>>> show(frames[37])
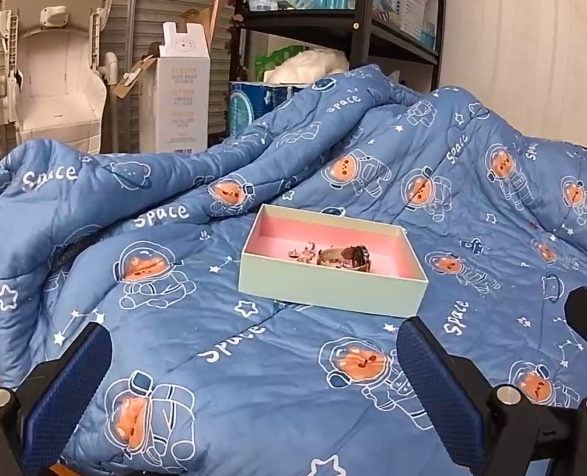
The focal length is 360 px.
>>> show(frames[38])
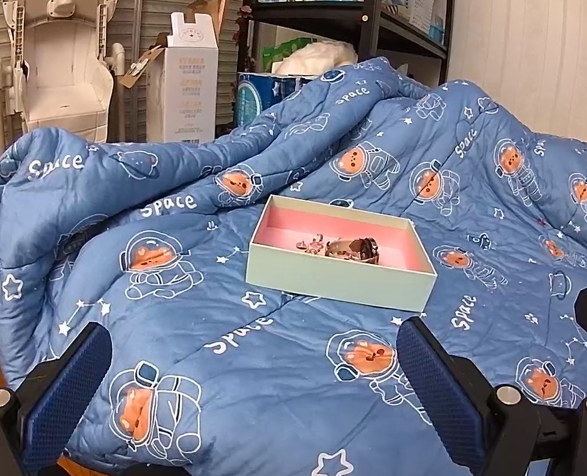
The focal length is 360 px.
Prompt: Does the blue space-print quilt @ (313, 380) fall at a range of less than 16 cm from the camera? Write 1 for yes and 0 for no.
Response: 0

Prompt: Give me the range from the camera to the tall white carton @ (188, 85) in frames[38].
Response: 67.1 cm or so.

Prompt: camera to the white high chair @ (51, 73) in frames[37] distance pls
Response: It's 105.4 cm away.

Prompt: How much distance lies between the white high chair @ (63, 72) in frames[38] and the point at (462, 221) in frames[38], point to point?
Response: My estimate is 143.0 cm.

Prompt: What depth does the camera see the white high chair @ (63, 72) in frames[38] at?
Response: Depth: 107.8 cm.

